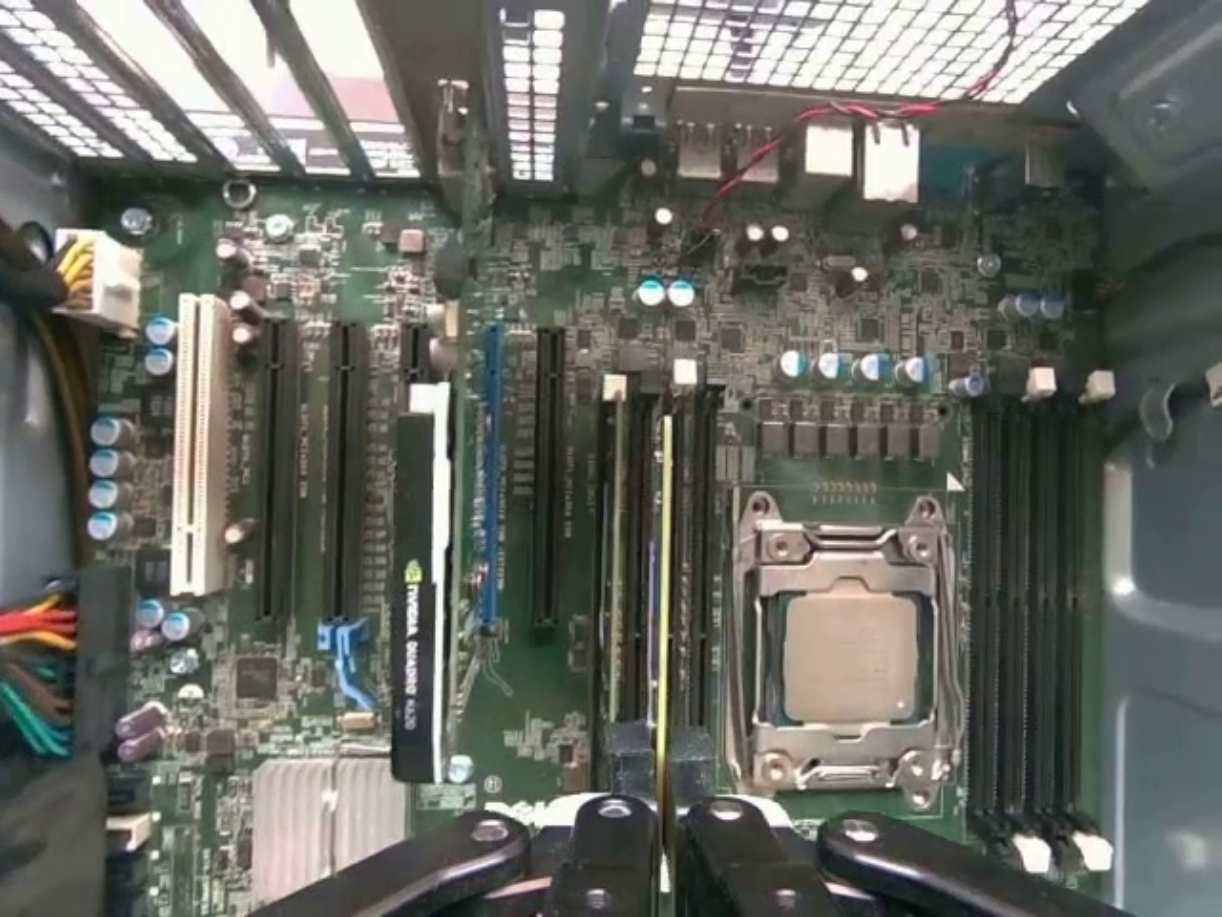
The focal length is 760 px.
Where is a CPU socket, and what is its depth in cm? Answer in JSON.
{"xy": [842, 621], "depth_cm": 23.8}
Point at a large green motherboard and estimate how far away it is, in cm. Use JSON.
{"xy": [270, 755], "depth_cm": 22.8}
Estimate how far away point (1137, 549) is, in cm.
24.6
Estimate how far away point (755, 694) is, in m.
0.239
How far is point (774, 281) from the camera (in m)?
0.240
